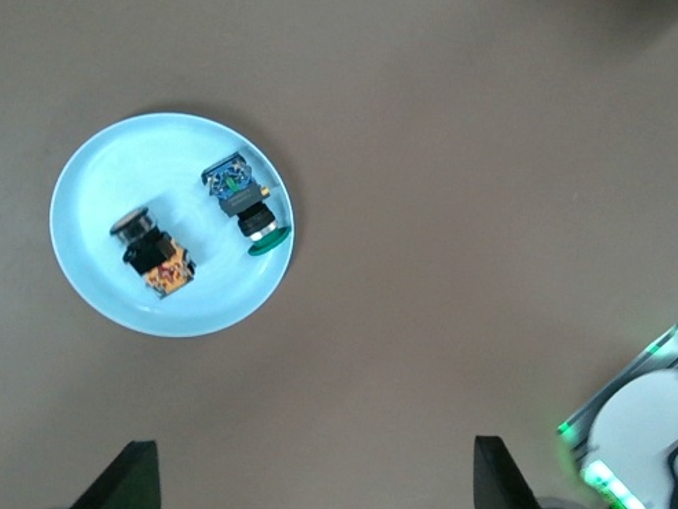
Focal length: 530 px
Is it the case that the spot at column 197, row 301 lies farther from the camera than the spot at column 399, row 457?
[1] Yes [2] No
[2]
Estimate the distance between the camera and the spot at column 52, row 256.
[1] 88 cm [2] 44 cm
[2]
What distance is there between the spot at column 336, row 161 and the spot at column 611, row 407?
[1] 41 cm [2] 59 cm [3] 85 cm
[1]
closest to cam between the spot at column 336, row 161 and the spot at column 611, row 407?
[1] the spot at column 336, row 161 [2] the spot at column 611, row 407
[1]
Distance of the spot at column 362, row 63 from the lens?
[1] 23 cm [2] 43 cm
[2]
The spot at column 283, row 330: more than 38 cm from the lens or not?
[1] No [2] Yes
[2]
